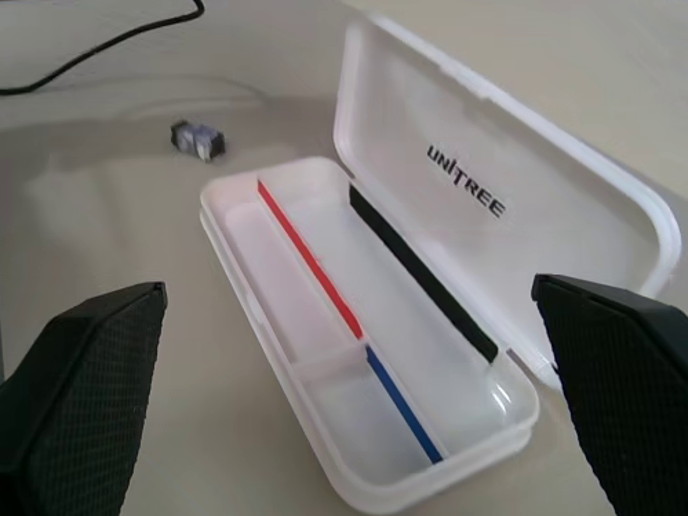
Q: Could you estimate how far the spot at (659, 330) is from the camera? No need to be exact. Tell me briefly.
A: Looks like 7 centimeters.
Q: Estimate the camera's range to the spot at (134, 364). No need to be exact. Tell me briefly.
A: Maybe 8 centimeters.
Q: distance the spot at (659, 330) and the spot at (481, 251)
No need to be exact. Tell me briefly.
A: Looks like 16 centimeters.
